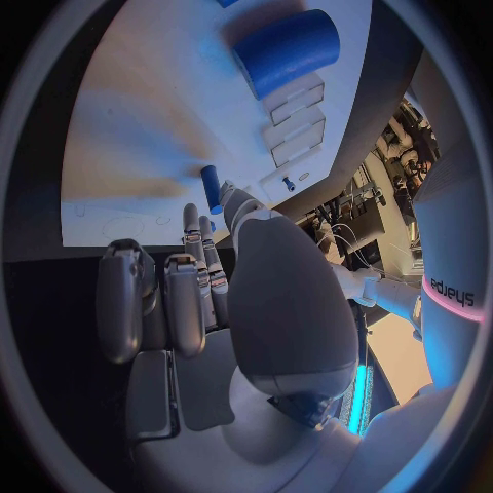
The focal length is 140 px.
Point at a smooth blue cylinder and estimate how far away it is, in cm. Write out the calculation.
Position in the image: (210, 175)
Edges: (206, 166), (218, 213)
Apparent span = sqrt((218 - 206)**2 + (213 - 166)**2) = 49 px
True span ~ 4.3 cm
Depth = focal length * true span / apparent span = 140 * 4.3 / 49 = 12.3 cm
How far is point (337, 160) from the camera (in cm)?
25.9
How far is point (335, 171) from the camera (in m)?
0.31
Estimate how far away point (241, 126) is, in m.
0.11
